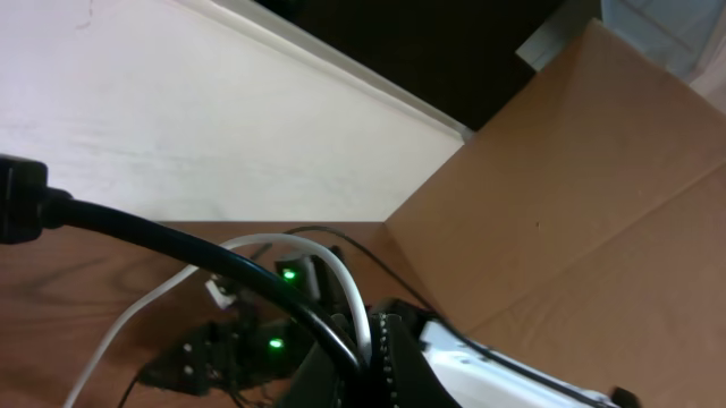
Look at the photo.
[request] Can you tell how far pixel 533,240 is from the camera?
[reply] 92 cm
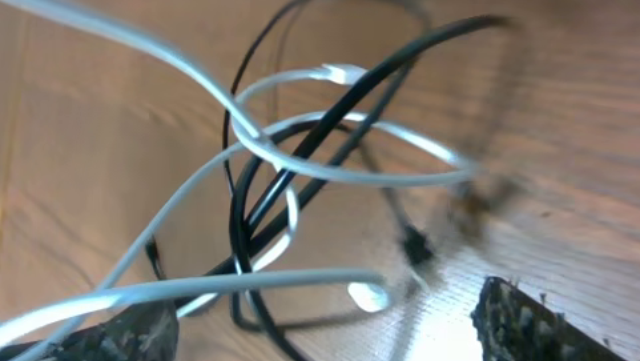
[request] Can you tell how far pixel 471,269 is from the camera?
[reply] 27 cm
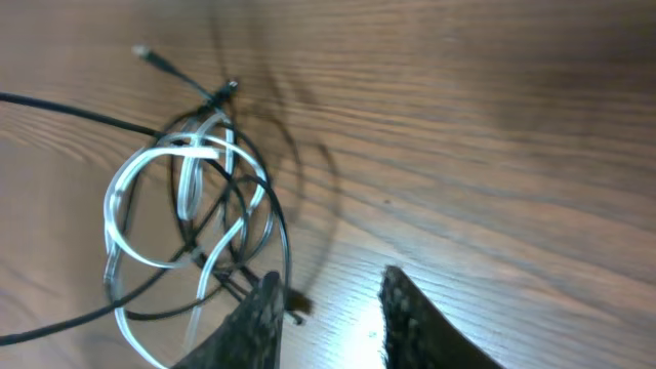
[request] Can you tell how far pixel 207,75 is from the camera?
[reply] 31 cm
